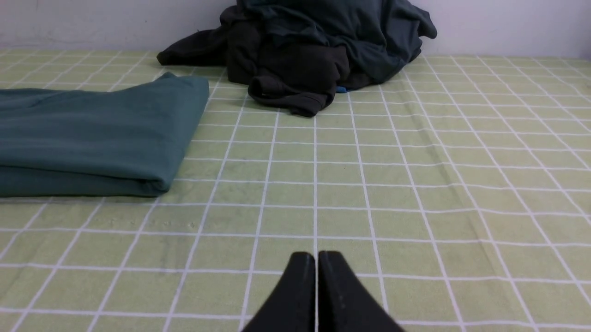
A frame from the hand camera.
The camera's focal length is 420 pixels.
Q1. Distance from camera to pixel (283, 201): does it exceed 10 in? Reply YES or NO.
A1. YES

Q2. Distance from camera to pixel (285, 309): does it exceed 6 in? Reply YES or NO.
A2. NO

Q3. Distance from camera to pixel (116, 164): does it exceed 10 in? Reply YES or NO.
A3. YES

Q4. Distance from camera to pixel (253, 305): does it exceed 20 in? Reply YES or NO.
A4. NO

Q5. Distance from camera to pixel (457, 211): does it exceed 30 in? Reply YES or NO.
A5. NO

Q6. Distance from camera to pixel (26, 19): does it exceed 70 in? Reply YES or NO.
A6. NO

